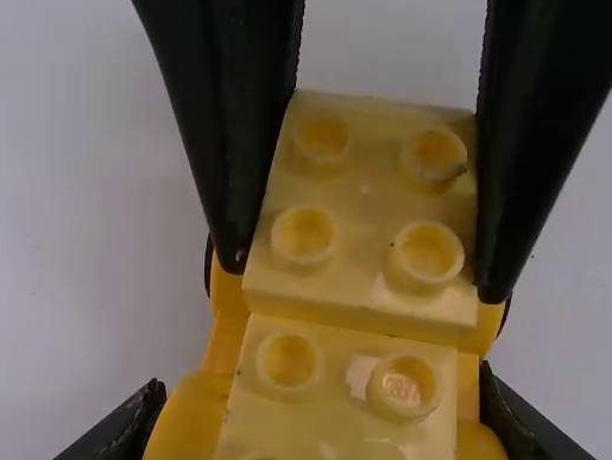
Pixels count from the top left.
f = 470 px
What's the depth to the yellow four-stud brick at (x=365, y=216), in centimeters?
6.9 cm

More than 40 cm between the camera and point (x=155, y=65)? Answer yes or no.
no

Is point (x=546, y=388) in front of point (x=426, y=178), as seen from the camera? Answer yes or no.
no

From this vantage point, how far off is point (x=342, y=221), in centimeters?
6.9 cm

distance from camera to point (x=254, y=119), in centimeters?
6.2 cm

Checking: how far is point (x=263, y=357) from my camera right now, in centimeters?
6.3 cm

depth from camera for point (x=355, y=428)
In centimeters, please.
6.0 cm

